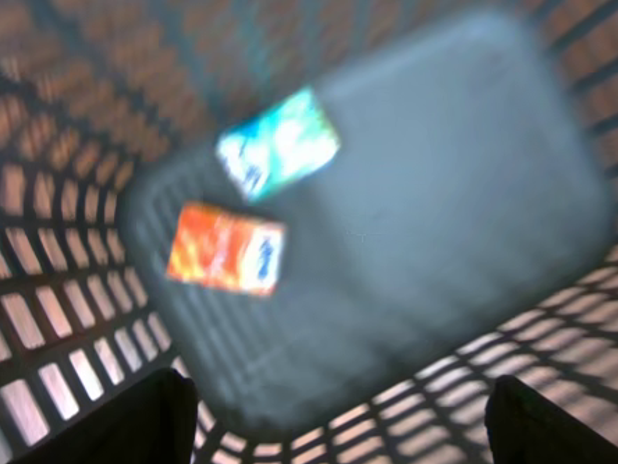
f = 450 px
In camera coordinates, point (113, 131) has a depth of 27.5 cm.
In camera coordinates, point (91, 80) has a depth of 22.2 cm.
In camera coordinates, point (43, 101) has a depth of 21.8 cm.
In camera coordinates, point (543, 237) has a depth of 35.3 cm.
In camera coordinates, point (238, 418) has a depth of 34.4 cm.
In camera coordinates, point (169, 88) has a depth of 26.1 cm.
